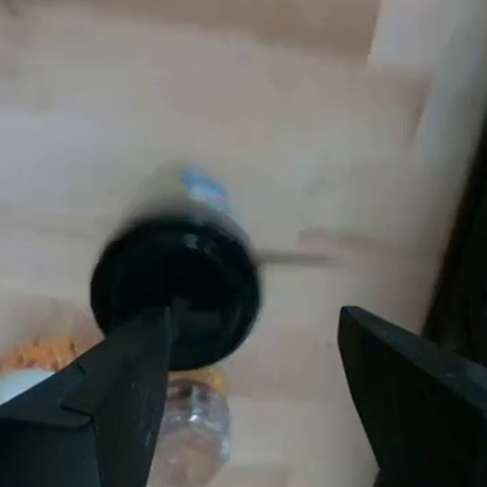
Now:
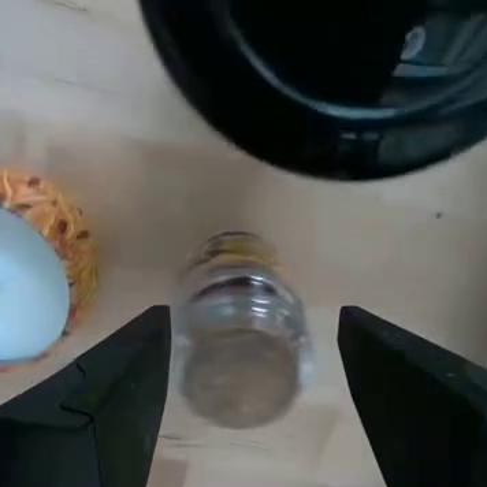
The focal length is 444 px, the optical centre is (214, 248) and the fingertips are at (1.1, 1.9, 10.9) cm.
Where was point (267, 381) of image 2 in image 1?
[202, 458]
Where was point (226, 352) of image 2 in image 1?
[176, 441]
